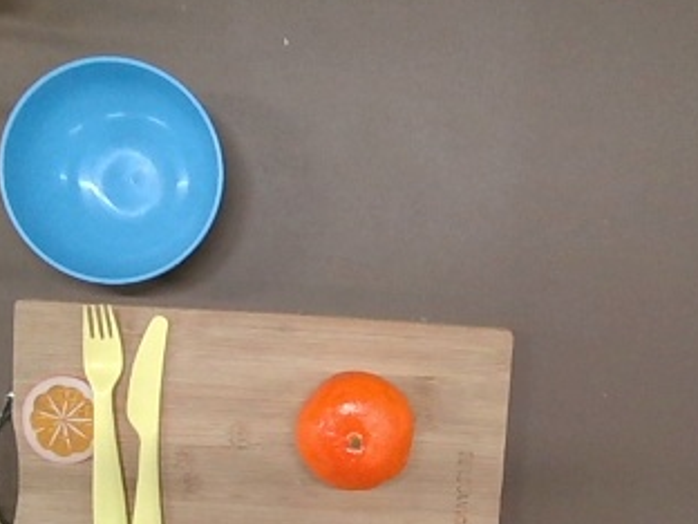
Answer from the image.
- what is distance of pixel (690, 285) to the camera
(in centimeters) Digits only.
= 59.2
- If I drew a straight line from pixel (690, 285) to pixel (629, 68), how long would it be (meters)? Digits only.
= 0.152
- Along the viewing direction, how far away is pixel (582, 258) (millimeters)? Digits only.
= 592
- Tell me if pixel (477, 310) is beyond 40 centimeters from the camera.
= yes
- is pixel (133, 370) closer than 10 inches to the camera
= no
